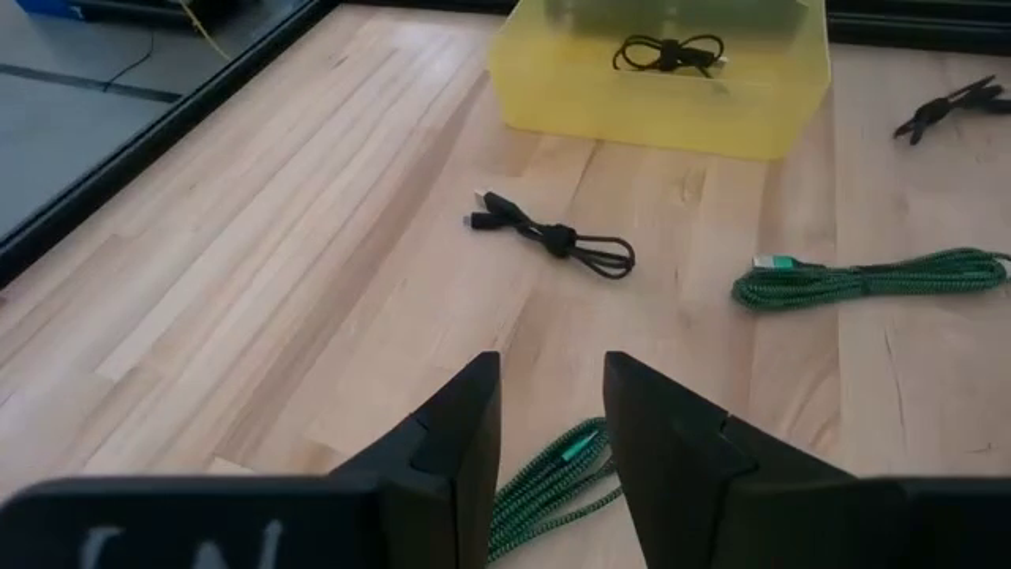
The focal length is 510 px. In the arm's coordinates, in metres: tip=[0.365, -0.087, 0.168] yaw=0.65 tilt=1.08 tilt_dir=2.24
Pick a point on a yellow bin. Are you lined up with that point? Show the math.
Yellow bin: at (738, 113)
Spot straight below the gripper: below the image
Gap right in the image ≈ 0.154 m
Gap up in the image ≈ 0.292 m
Image right, in the arm's axes = (cos(yaw), sin(yaw)) = (cos(0.65), sin(0.65)) = (0.796, 0.605)
Image up, in the arm's axes = (-sin(yaw), cos(yaw)) = (-0.605, 0.796)
Move = gap right × image right + gap up × image up = 0.154 × (0.796, 0.605) + 0.292 × (-0.605, 0.796) = (-0.054, 0.326) m
Goal = tip + move = (0.365, -0.087) + (-0.054, 0.326) = (0.311, 0.239) m
Distance to move = √((-0.054)² + 0.326²) = 0.330 m
Lined up (within 0.02 m)? 0.330 ≥ 0.02, so no
